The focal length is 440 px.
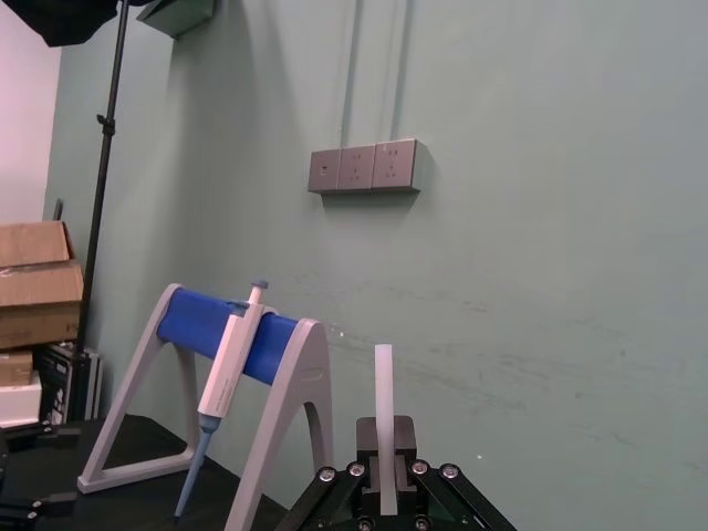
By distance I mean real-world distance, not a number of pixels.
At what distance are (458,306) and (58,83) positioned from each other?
2491 mm

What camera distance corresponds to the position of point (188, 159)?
52.43 inches

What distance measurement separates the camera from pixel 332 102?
0.956 m

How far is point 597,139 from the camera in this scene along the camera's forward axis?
0.615m

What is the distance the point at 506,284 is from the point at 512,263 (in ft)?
0.113

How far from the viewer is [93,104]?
190.5cm

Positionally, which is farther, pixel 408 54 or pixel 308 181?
pixel 308 181

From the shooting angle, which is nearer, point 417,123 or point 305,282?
point 417,123

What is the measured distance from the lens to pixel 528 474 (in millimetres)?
635

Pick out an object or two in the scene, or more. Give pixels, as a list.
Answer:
- stirring rod [385, 415]

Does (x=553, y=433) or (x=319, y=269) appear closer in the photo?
(x=553, y=433)

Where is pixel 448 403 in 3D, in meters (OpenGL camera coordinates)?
(0.150, -0.218, -0.725)

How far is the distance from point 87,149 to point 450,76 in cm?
178.5

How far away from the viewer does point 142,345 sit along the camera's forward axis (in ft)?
1.908

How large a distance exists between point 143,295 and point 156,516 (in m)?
1.064

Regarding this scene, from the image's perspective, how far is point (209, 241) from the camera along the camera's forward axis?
3.996 ft

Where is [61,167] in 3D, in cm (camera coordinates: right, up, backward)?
(-145.8, 51.6, -211.8)

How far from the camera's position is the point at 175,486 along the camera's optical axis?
1.938ft
